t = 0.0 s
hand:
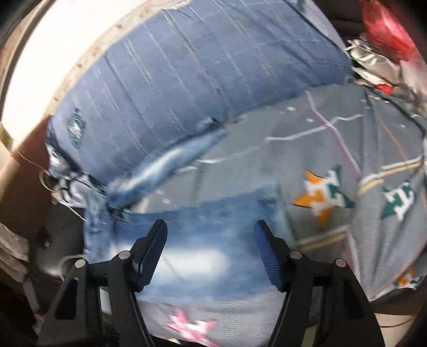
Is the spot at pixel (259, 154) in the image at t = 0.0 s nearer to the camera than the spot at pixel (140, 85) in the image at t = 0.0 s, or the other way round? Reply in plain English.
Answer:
The spot at pixel (259, 154) in the image at t = 0.0 s.
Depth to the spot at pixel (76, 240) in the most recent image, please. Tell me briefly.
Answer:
Looks like 40.4 centimeters.
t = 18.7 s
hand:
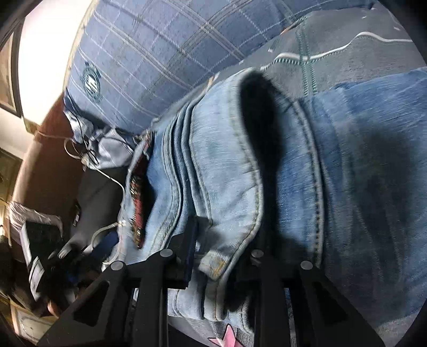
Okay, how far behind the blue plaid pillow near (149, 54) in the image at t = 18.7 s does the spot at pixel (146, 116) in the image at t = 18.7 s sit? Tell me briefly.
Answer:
Approximately 16.9 centimeters.
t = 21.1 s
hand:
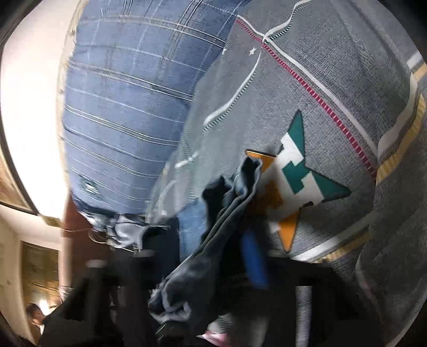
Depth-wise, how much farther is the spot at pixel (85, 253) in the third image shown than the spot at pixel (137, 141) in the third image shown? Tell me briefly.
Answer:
About 26.5 centimeters further away.
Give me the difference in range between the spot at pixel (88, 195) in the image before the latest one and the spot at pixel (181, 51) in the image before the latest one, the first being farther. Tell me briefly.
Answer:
Around 18.6 centimeters, I think.
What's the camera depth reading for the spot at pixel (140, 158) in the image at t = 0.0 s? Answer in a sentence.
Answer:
It's 51.4 centimeters away.
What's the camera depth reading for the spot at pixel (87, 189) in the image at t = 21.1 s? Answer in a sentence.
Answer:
The depth is 58.5 centimeters.
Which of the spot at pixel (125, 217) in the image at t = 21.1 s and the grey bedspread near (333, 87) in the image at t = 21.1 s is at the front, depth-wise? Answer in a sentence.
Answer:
Pretty sure it's the grey bedspread near (333, 87) in the image at t = 21.1 s.
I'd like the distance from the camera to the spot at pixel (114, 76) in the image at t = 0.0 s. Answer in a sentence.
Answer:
It's about 37.9 centimeters away.
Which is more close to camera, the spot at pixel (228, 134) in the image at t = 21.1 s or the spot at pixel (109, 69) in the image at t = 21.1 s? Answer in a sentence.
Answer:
That's the spot at pixel (228, 134) in the image at t = 21.1 s.
